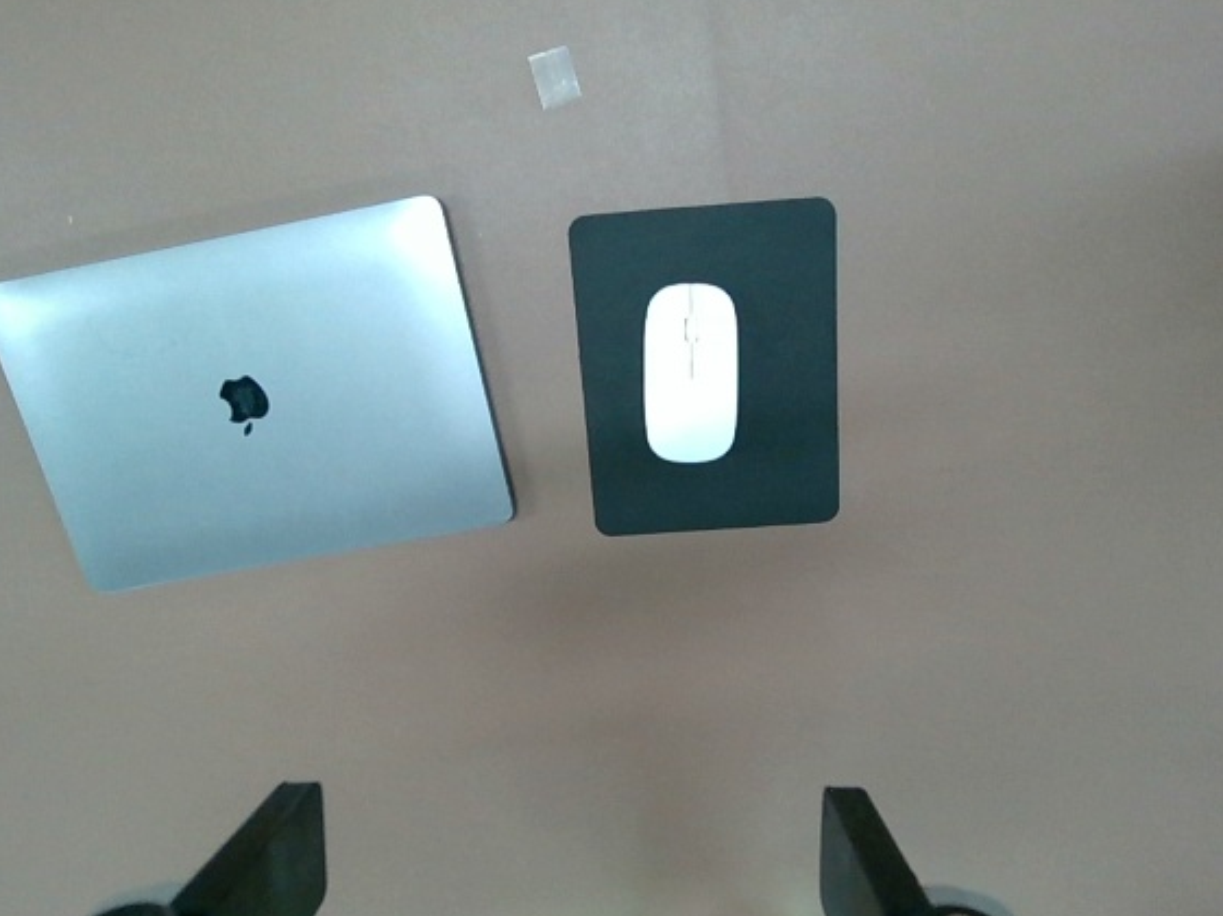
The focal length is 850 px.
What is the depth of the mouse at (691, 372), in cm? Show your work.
True span ≈ 11.4 cm
Edges: (691, 284), (691, 463)
Span in pixels = 463 − 284 = 179 px
Depth = focal length × true span / span in pixels = 850 × 11.4 / 179 = 54.1 cm
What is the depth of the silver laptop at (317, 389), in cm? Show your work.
True span ≈ 30.2 cm
Edges: (35, 447), (475, 357)
Span in pixels = √((475 − 35)² + (447 − 357)²) = 449 px
Depth = focal length × true span / span in pixels = 850 × 30.2 / 449 = 57.2 cm
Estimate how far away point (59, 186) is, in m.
0.512
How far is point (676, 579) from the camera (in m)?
0.577
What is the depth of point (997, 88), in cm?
48.3
